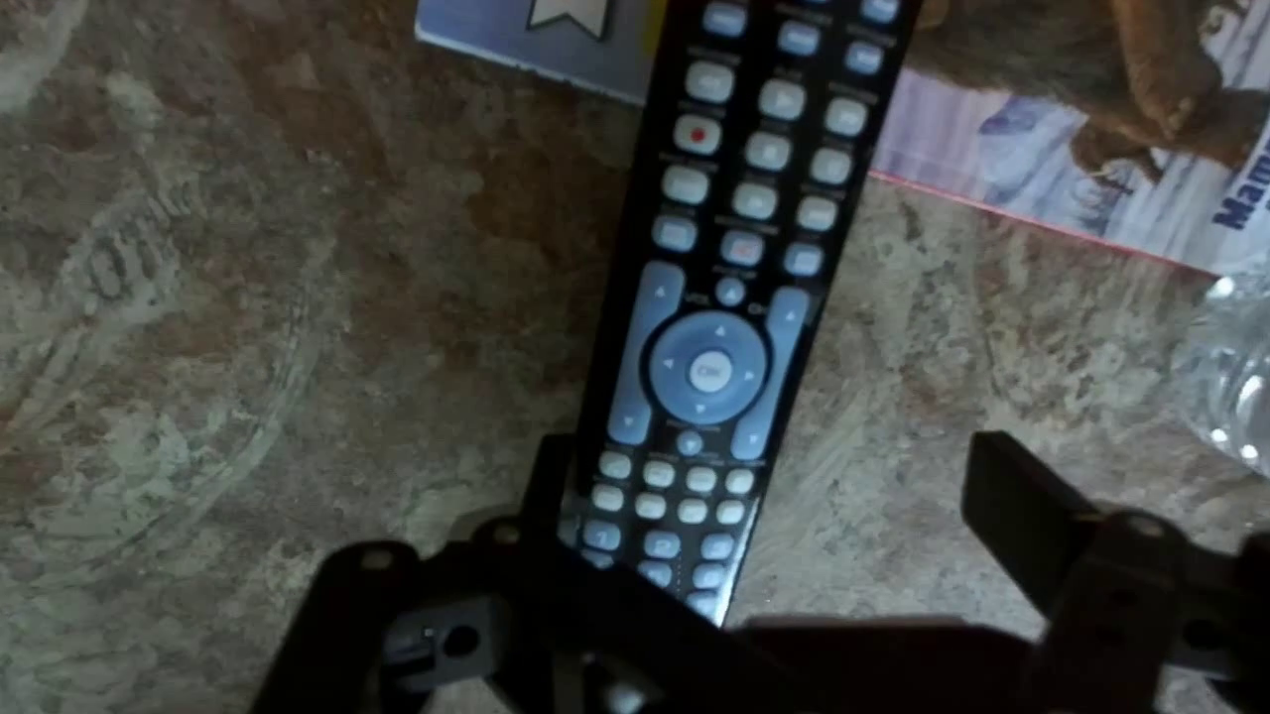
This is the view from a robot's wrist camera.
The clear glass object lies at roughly 19.1 centimeters from the camera.
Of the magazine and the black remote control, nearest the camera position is the black remote control.
